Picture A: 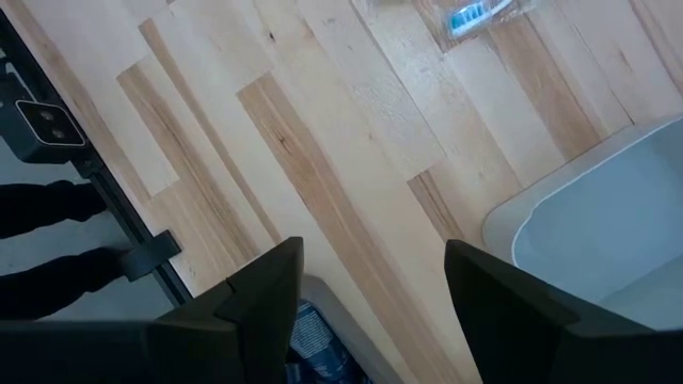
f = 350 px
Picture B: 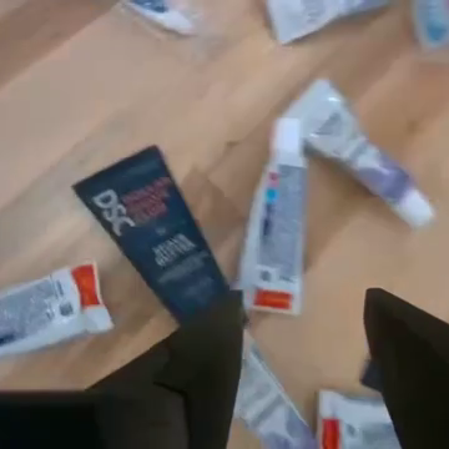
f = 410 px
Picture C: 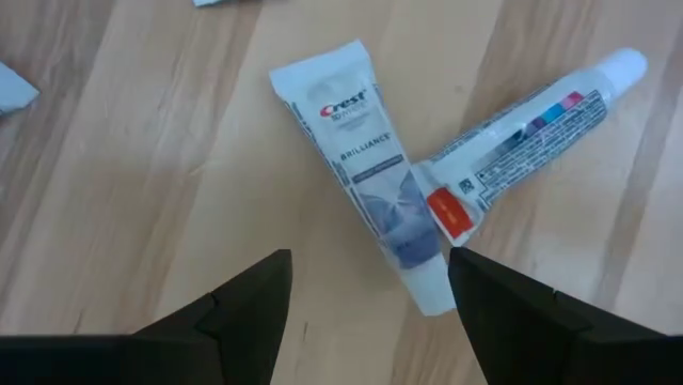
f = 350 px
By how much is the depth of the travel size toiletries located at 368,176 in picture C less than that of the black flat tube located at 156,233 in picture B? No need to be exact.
73 mm
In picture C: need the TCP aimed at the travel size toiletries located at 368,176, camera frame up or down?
up
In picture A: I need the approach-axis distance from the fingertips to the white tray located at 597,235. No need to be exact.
approx. 182 mm
